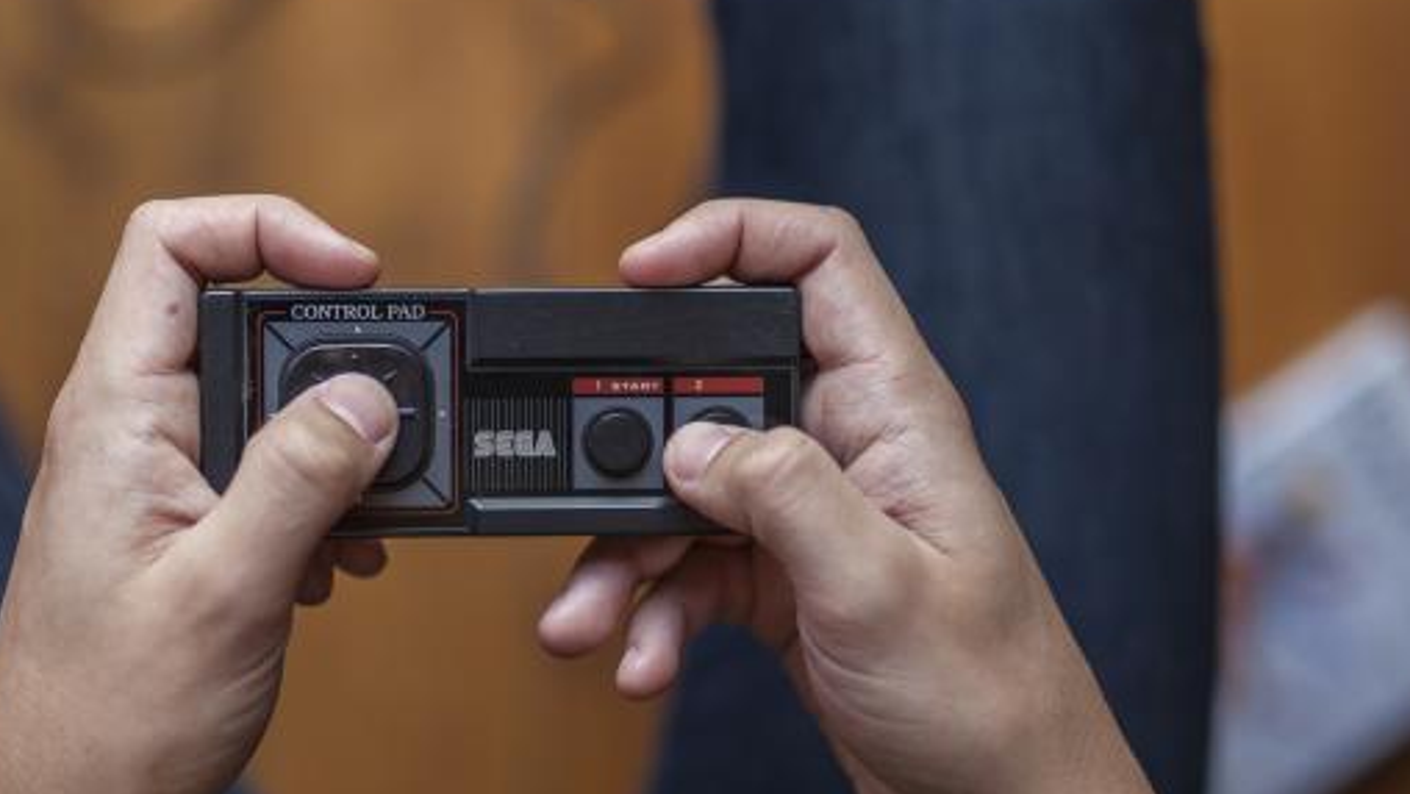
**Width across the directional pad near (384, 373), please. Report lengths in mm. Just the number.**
32

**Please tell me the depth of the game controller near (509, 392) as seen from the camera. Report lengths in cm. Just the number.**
60.6

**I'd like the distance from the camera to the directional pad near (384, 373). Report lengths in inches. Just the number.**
23.6

